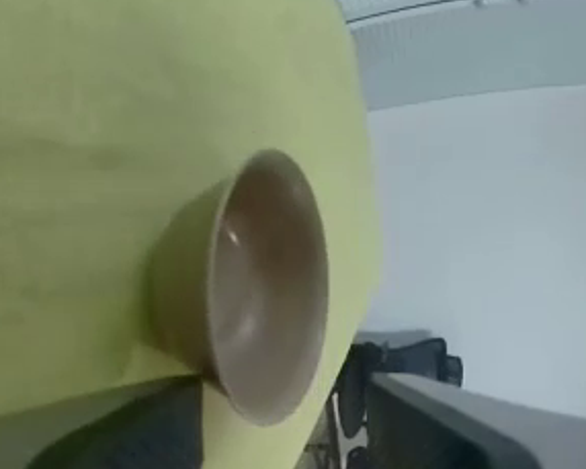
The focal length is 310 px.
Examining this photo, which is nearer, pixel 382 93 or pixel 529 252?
pixel 382 93

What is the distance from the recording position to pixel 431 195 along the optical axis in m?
1.600

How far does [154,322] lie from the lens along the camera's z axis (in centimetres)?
13.6

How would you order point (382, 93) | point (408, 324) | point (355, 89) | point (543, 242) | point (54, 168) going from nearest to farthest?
point (54, 168), point (355, 89), point (382, 93), point (543, 242), point (408, 324)

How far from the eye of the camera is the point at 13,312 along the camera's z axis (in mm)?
81

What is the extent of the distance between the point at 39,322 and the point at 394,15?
82.0cm

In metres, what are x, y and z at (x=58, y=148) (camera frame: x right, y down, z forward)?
(-0.088, -0.032, 0.097)

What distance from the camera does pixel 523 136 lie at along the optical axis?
4.466ft

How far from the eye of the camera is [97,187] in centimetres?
11.4

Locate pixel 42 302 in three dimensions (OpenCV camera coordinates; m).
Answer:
(-0.089, 0.024, 0.090)

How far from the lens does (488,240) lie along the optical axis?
1569 mm

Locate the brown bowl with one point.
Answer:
(257, 285)

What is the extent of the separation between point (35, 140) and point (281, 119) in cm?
21.5

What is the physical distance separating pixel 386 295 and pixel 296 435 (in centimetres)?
170.4

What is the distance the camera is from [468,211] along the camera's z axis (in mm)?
1561

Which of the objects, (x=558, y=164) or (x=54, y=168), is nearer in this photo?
(x=54, y=168)

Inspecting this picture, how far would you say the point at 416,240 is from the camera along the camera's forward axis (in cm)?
169.7

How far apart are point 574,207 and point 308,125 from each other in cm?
185.5
